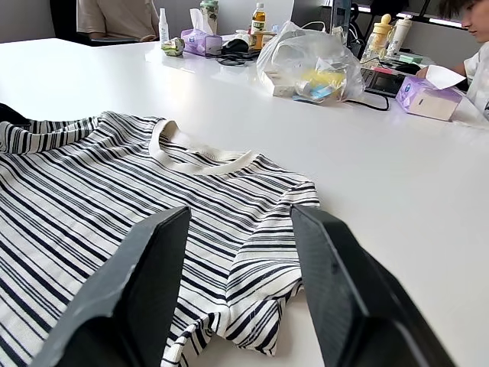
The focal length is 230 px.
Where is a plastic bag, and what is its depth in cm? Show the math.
Position in the image: (310, 66)
Edge pixels: (260, 52), (363, 81)
Size in pixels = √((363 − 260)² + (81 − 52)²) = 107 px
Actual size ≈ 27.3 cm
Distance from the camera = focal length × actual size / size in pixels = 230 × 27.3 / 107 = 58.7 cm
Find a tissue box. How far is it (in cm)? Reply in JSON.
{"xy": [432, 99], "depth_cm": 55.9}
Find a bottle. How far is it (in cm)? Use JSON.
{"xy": [260, 14], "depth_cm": 102.4}
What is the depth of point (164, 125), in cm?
34.4
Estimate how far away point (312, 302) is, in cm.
7.8
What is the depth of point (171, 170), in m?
0.286
